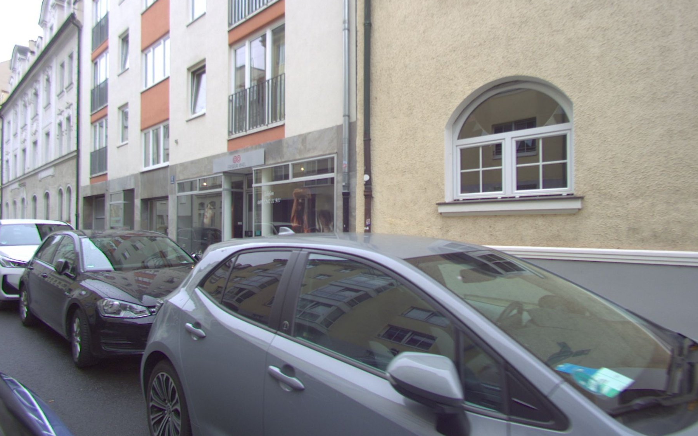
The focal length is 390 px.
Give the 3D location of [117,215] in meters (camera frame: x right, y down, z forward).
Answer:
(-9.32, -0.11, 15.51)

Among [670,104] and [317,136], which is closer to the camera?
[670,104]

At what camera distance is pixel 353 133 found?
701 centimetres

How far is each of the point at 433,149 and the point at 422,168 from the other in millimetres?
324

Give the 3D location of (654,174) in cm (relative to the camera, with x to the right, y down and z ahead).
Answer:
(330, -46, 420)

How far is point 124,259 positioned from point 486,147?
5.73 meters

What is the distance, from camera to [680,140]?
4.06m

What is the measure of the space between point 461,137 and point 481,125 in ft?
1.20

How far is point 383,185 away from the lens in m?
6.50

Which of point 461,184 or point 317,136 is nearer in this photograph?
point 461,184

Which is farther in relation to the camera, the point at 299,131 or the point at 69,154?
the point at 69,154

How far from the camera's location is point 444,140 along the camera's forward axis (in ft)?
19.1

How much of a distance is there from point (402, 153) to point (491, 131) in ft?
4.54

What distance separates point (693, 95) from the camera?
3987 mm

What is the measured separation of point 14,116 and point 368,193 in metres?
36.4

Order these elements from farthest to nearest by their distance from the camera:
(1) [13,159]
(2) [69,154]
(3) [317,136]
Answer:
(1) [13,159], (2) [69,154], (3) [317,136]

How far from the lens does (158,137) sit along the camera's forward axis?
1400 cm

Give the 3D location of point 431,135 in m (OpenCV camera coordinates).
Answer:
(1.27, -1.23, 5.96)

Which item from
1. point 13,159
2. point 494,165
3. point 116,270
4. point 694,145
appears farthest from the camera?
point 13,159

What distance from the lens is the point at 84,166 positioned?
17597 mm

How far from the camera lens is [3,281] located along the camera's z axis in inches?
257

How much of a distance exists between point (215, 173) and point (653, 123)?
29.3 feet

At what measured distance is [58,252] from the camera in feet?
17.5
